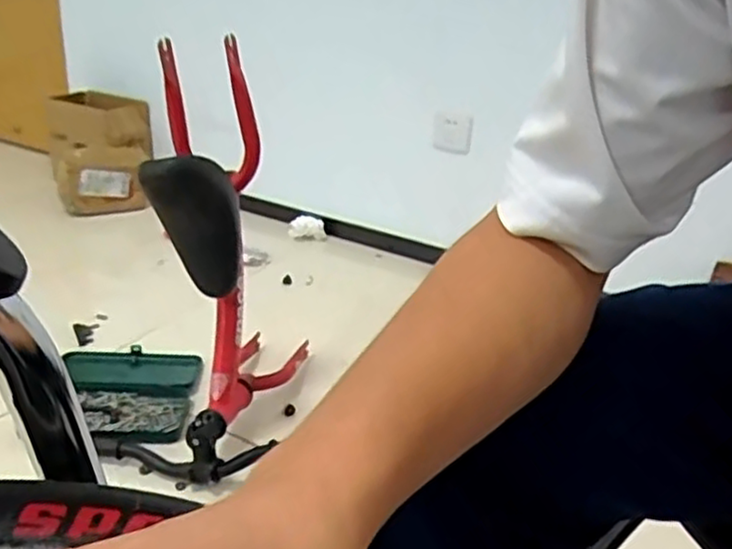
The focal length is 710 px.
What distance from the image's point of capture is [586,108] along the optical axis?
314mm

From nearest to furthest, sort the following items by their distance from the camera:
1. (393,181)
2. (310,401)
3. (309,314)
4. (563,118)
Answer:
(563,118) < (310,401) < (309,314) < (393,181)

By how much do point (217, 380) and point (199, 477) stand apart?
143 mm

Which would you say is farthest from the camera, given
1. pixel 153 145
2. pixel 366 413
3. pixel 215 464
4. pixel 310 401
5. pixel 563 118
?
pixel 153 145

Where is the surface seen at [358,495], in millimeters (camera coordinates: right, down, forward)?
(-2, 68, 219)

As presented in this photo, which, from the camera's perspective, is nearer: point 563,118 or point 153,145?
point 563,118

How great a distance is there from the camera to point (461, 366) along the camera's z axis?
27.6cm

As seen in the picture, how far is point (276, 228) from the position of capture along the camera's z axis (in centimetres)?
183.3

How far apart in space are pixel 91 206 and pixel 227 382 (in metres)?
1.032

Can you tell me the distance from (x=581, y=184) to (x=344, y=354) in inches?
44.01

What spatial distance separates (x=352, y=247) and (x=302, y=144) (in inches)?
16.54

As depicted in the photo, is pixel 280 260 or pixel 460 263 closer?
pixel 460 263

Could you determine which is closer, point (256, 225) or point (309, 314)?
point (309, 314)

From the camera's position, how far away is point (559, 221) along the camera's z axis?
32.8 centimetres

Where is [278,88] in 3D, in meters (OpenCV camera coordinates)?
(-0.165, -0.352, 1.351)

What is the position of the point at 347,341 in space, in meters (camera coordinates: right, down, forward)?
(-0.037, 0.136, 1.454)

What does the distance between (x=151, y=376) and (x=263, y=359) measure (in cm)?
20.5

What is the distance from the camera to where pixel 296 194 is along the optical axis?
5.175 feet

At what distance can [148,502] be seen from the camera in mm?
318

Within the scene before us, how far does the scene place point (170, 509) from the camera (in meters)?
0.322

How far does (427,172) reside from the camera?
169.7 centimetres

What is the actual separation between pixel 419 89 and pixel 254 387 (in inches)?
29.51

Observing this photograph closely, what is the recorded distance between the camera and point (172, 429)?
44.73 inches
